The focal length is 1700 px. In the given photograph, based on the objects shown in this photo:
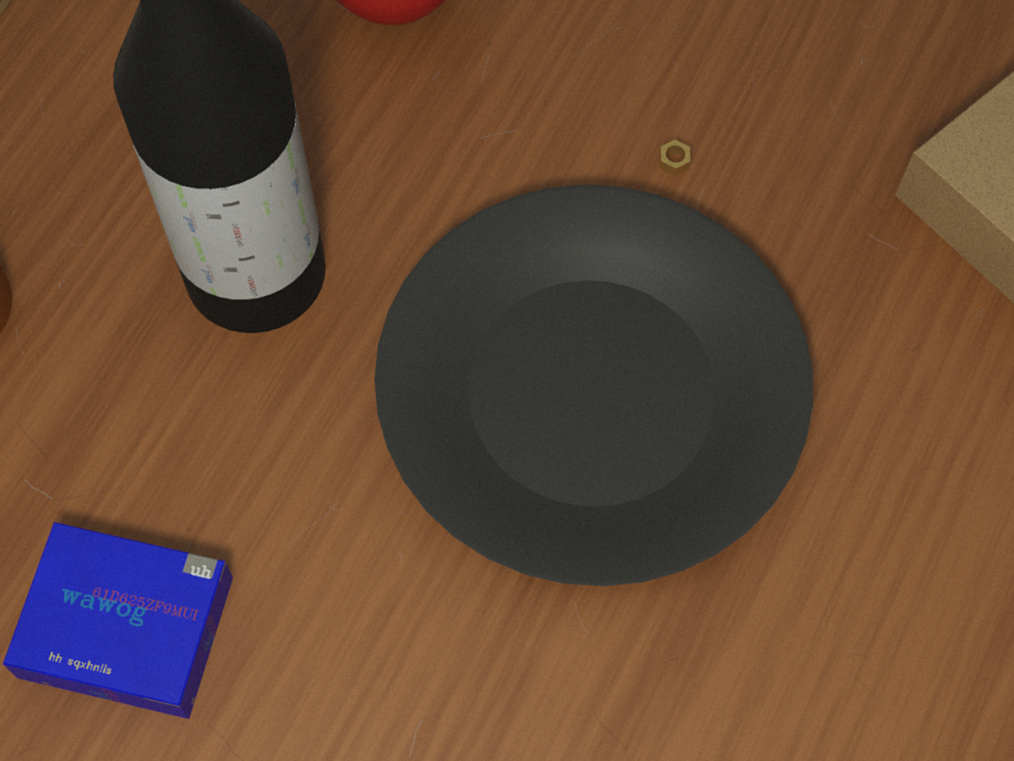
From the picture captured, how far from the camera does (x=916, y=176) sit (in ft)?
2.967

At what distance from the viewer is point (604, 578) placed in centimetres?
82.0

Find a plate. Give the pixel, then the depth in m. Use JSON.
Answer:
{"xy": [593, 385], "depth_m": 0.882}

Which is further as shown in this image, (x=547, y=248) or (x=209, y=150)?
(x=547, y=248)

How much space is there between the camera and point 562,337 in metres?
0.893

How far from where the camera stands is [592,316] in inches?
35.36

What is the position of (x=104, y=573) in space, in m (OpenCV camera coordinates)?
(-0.193, 0.093, 0.813)

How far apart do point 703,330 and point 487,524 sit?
0.159m

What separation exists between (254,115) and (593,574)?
0.273 meters

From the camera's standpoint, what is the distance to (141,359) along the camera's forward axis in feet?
2.923

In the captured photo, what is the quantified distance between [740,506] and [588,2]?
32.4 centimetres

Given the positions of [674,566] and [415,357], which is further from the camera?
[415,357]

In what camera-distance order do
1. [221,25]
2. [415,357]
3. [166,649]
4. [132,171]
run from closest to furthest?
[221,25]
[166,649]
[415,357]
[132,171]

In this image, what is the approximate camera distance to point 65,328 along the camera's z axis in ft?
2.946

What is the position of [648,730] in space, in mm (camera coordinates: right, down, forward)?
(68, 168, 814)

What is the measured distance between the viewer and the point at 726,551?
0.850 metres

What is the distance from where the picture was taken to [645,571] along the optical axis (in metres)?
0.823

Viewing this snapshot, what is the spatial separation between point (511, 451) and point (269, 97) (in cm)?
23.3
